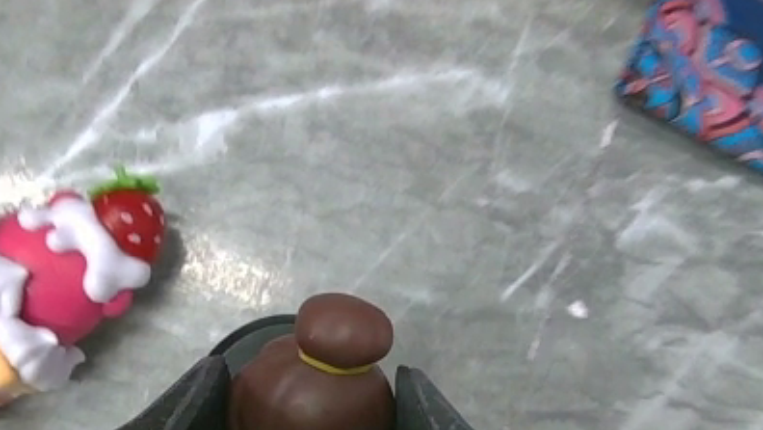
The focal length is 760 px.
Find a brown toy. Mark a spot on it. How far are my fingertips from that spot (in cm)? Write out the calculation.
Where the fingertips would meet: pixel (316, 382), depth ≈ 14.9 cm
Brown toy: pixel (313, 407), depth ≈ 11.7 cm
Forward = object depth − fingertip depth = 11.7 − 14.9 = -3.2 cm
Right of the fingertips ≈ 0.1 cm
Down from the fingertips ≈ 0.0 cm
Total distance = √(forward² + right² + down²) = √((-3.2)² + 0.1² + 0.0²) = 3.2 cm
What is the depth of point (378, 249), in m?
0.22
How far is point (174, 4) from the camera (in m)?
0.23
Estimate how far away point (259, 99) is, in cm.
22.5
